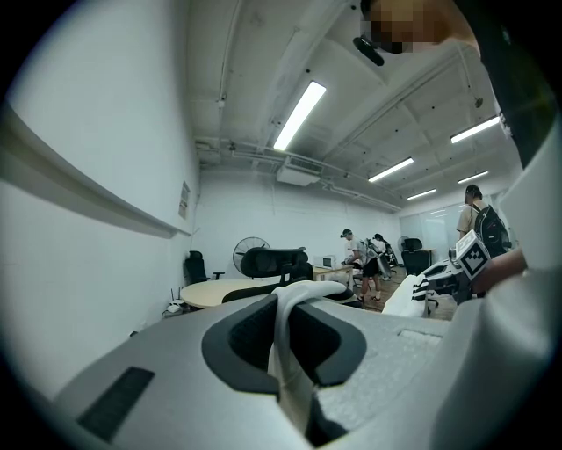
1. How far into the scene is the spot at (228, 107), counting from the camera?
1.64 metres.
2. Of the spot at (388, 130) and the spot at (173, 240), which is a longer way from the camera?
The spot at (388, 130).
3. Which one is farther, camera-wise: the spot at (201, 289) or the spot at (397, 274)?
The spot at (397, 274).
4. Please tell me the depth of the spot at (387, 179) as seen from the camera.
4.32 metres.
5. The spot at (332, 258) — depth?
2.44 metres.
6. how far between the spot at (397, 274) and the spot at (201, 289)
6.04 metres.
